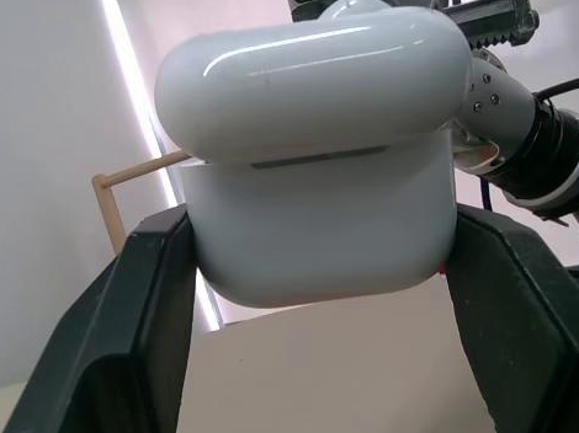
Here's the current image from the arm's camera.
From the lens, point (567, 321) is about 6.3 centimetres away.
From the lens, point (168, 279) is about 7.5 centimetres away.
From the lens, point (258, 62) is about 6.8 centimetres away.
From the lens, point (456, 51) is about 7.1 centimetres away.
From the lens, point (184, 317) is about 8.7 centimetres away.
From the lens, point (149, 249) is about 7.7 centimetres away.
